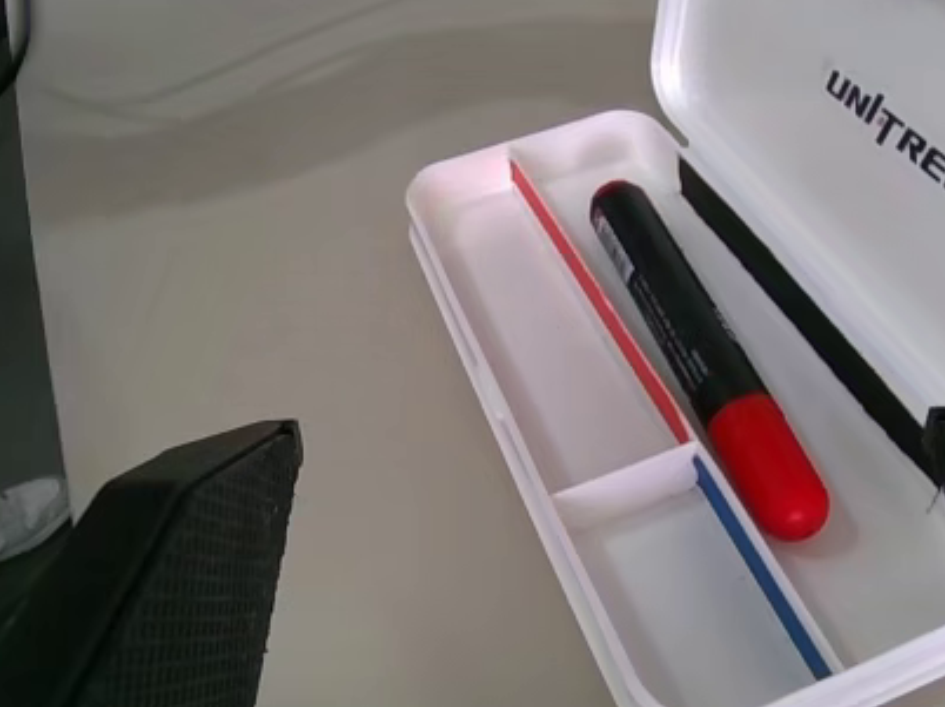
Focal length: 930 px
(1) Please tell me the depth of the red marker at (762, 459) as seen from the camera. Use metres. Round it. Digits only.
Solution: 0.21
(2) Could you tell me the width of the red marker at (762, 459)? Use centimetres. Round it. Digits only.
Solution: 2
